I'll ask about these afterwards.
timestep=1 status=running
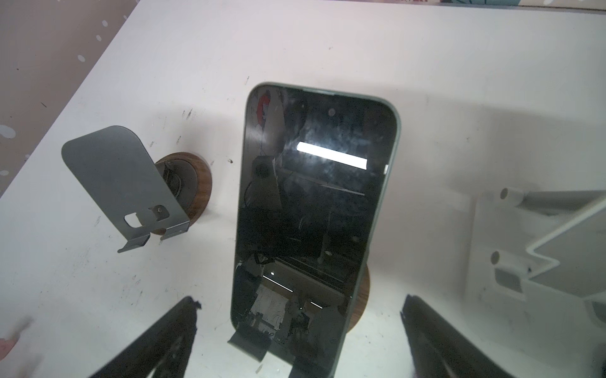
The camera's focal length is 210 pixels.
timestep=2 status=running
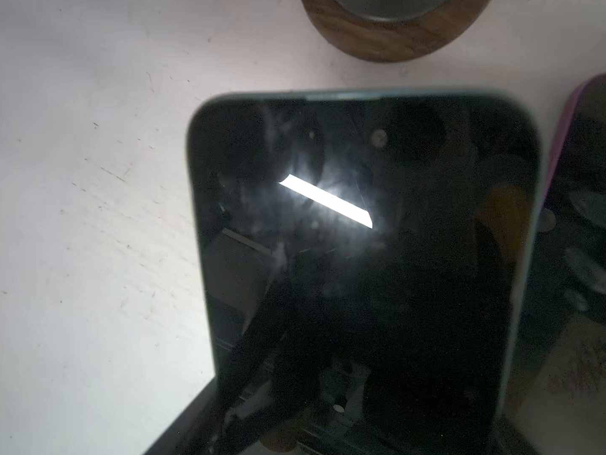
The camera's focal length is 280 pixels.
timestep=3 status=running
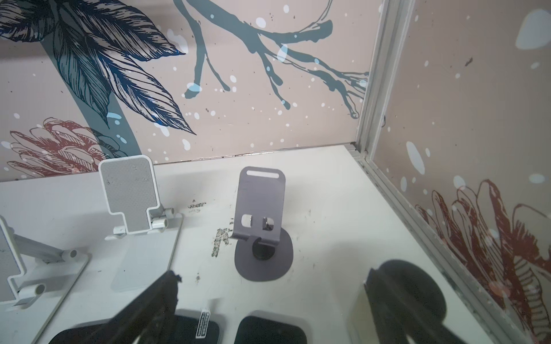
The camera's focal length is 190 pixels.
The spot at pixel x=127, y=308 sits 69 mm from the camera.
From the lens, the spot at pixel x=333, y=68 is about 423 mm away.
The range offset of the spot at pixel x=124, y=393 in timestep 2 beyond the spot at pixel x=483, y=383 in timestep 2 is 116 mm.
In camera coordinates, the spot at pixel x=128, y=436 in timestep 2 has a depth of 174 mm.
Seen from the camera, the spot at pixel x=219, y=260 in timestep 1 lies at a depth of 217 mm.
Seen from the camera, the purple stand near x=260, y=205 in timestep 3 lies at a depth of 232 mm.
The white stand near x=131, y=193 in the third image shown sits 253 mm from the camera.
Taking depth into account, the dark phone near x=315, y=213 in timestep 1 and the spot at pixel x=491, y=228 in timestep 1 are 176 mm apart.
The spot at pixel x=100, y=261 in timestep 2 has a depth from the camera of 177 mm.
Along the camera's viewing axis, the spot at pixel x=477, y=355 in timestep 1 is 61 mm out.
